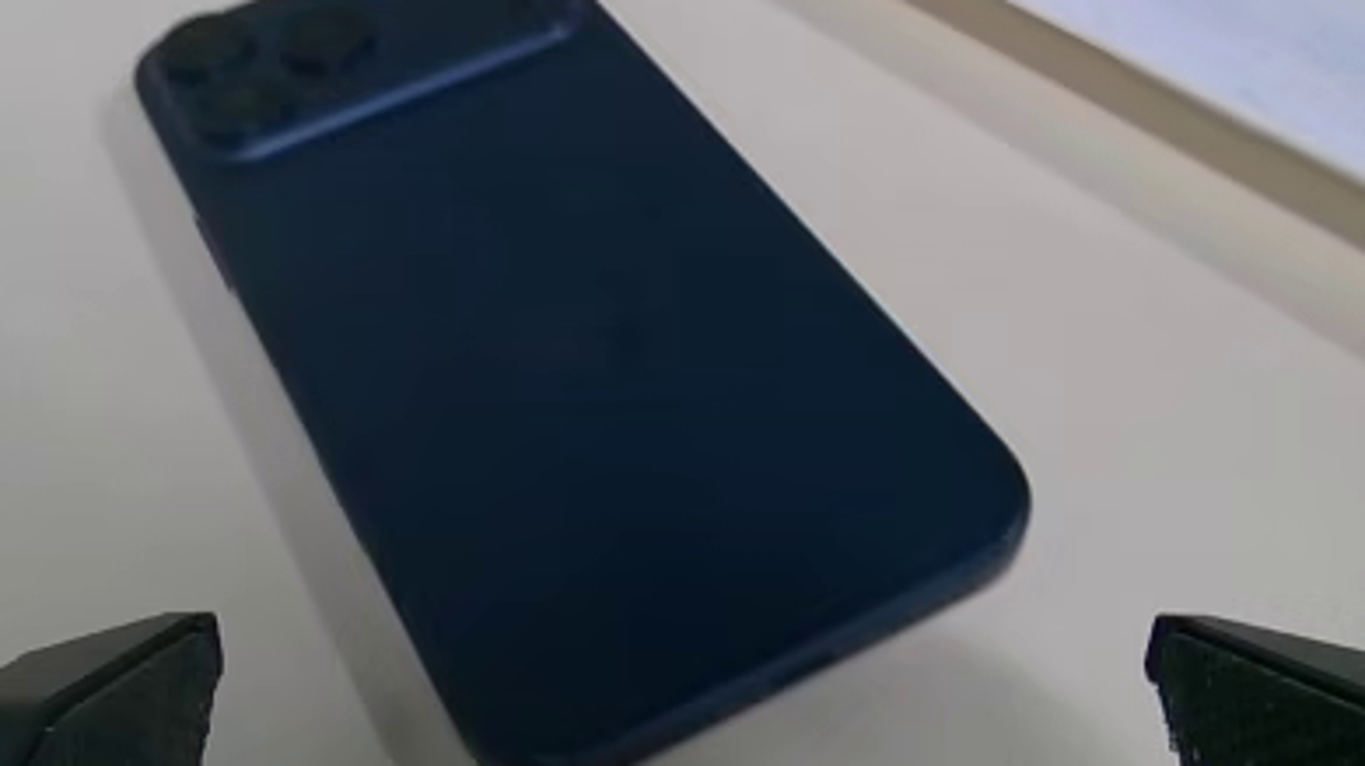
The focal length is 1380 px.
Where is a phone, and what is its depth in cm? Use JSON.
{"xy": [565, 362], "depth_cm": 17.7}
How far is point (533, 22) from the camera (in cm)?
21.6
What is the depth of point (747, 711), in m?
0.152
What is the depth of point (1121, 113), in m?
0.207
